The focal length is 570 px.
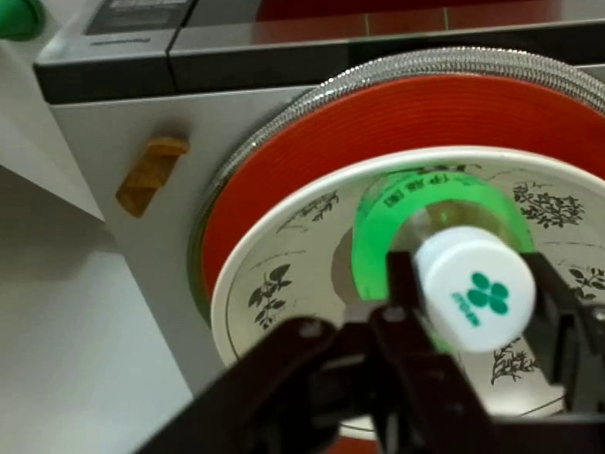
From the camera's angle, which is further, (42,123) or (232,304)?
(42,123)

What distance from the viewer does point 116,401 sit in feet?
2.508

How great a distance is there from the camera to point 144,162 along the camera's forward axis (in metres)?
0.394

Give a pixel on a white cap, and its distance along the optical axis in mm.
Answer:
(476, 292), 149 mm

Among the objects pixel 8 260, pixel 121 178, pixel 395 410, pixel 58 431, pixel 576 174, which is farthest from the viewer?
pixel 8 260

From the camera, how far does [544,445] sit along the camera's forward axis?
87mm

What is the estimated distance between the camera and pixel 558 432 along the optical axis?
8.9cm

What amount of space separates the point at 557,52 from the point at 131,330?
0.691 meters

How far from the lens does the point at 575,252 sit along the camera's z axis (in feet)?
1.357

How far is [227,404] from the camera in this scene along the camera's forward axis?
99 millimetres

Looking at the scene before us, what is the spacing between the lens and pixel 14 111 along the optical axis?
0.764 metres

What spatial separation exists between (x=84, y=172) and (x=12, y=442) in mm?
475

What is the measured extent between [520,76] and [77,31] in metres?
0.302

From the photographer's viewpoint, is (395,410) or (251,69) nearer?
(395,410)

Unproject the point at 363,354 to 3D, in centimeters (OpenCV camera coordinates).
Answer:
(1.3, 2.7, 11.8)

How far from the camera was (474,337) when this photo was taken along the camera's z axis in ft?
0.493

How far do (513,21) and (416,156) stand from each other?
0.120 meters

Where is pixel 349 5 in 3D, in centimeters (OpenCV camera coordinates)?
(3.3, -15.7, 39.8)
